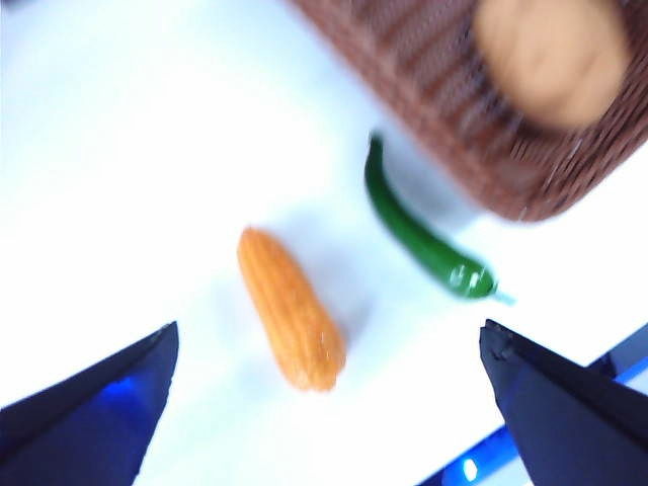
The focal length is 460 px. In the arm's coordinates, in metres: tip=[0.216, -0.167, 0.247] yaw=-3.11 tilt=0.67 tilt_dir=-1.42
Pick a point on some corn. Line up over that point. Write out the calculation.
Corn: pixel (307, 343)
Spot straight below the gripper: (360, 368)
Offset right in the picture ~ -0.033 m
Offset up in the picture ~ 0.014 m
Picture right, in the arm's axes = (cos(yaw), sin(yaw)) = (cos(-3.11), sin(-3.11)) = (-1.000, -0.032)
Picture up, in the arm's axes = (-sin(yaw), cos(yaw)) = (0.032, -1.000)
Move = offset right * picture right + offset up * picture up = -0.033 * (-1.000, -0.032) + 0.014 * (0.032, -1.000) = (0.033, -0.013) m
New position = tip + move = (0.216, -0.167) + (0.033, -0.013) = (0.249, -0.180) m
Length of the move = sqrt(0.033**2 + (-0.013)**2) = 0.035 m
Lined up already (within 0.02 m)? 0.035 >= 0.02, so no
